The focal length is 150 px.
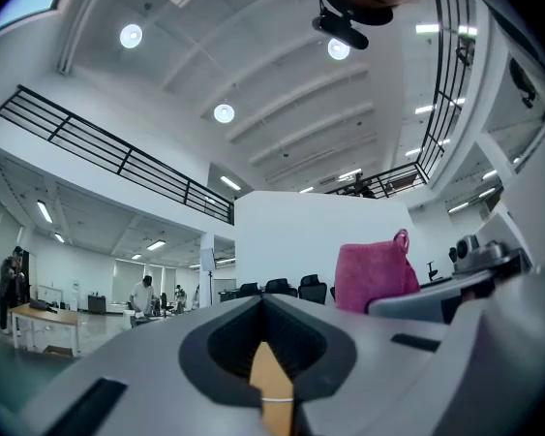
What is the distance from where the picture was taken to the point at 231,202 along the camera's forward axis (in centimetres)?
440.2

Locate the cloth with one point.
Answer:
(374, 273)

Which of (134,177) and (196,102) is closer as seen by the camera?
(134,177)

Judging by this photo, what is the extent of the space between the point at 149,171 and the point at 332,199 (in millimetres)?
3864

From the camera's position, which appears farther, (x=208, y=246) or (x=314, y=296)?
(x=208, y=246)

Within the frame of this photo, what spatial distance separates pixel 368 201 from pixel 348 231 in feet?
2.559

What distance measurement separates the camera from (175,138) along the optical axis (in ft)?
9.949

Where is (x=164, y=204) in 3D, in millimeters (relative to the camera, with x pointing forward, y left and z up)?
(2332, 2024, 259)

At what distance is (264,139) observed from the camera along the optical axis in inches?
198.40

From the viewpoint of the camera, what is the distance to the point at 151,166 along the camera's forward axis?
2.279 metres

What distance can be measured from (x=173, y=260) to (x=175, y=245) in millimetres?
1630

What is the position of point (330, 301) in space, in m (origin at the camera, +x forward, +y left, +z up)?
(2.196, -1.000, -1.410)

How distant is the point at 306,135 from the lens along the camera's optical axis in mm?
4919

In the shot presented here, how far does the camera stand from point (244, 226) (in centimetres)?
374.5

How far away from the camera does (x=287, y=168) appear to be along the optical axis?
6.396m

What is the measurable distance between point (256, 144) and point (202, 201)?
315.9cm

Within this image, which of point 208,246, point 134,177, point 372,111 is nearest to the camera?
point 134,177

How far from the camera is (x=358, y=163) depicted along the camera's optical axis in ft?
21.516
